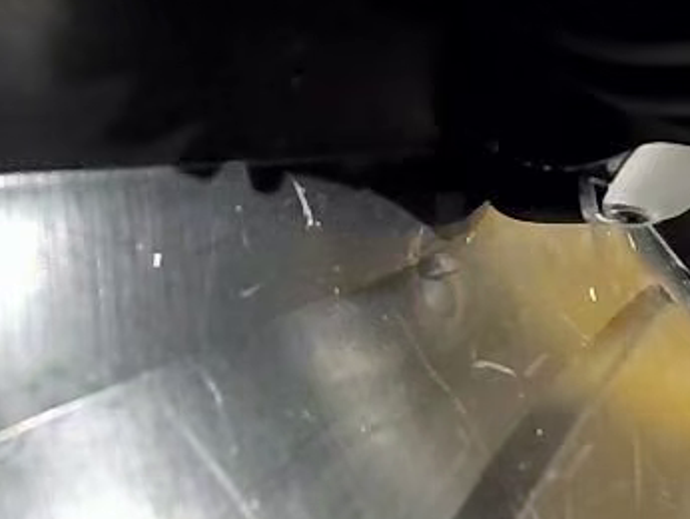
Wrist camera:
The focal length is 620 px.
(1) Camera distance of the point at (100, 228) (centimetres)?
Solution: 9.9
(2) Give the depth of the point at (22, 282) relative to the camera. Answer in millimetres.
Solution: 88
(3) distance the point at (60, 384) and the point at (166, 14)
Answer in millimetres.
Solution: 59
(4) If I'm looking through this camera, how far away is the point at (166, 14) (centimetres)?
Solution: 9.6
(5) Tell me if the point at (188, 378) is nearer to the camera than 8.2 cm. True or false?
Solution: false
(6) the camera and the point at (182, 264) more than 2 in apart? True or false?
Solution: true
